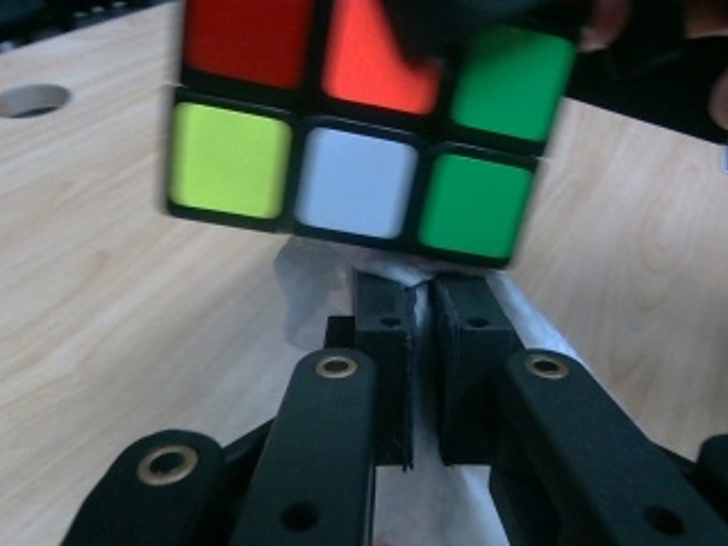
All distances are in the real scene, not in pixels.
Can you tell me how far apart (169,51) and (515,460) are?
0.423 m

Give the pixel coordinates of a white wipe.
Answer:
(321,283)

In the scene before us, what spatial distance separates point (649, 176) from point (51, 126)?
376 mm

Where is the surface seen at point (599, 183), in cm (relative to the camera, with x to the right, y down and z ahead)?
(14.3, -5.4, 29.7)

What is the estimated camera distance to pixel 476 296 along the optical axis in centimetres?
8.6

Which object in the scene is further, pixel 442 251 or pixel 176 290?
pixel 176 290

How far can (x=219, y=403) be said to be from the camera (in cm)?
18.1

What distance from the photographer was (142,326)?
0.203 meters

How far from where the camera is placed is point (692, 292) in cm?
23.6

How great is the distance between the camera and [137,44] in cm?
40.0

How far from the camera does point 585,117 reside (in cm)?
35.6

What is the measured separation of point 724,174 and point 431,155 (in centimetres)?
33.1

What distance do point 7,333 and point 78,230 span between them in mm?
64

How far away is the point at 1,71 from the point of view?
35.4 cm

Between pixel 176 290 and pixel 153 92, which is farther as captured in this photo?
pixel 153 92

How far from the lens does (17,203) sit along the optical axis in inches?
9.95

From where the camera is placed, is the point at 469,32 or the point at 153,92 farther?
the point at 153,92

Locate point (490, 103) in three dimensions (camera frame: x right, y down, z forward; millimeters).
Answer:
(18, -24, 70)
